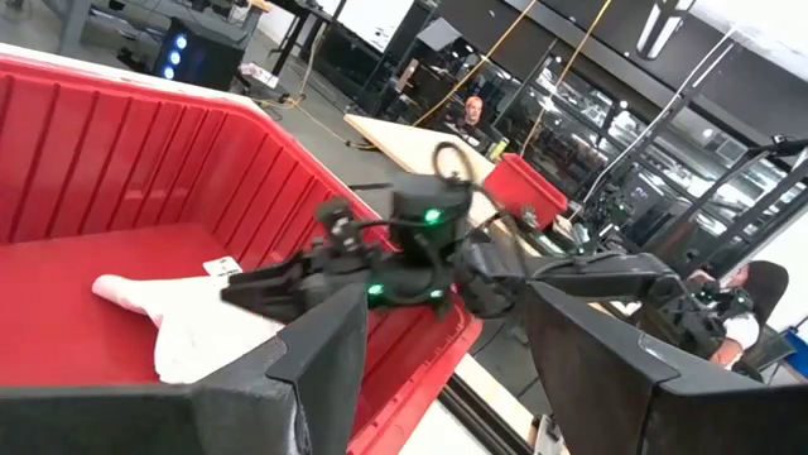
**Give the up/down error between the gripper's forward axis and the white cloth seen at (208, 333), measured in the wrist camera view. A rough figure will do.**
Down 8 inches

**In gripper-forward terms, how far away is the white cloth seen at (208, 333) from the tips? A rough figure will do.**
11 inches

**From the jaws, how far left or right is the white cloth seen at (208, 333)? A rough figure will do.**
Left 9 inches

